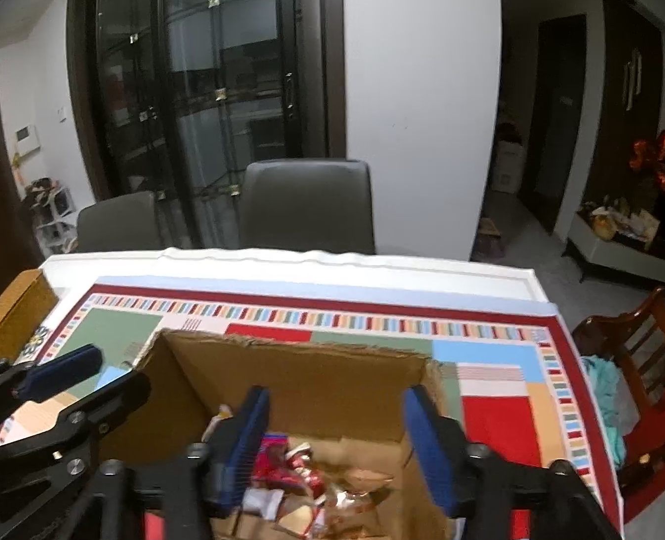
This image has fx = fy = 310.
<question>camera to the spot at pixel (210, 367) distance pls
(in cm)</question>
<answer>25.1 centimetres</answer>
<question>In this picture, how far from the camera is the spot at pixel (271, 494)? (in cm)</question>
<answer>21.9 centimetres</answer>
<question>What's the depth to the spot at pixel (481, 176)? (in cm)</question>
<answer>114.9 centimetres</answer>
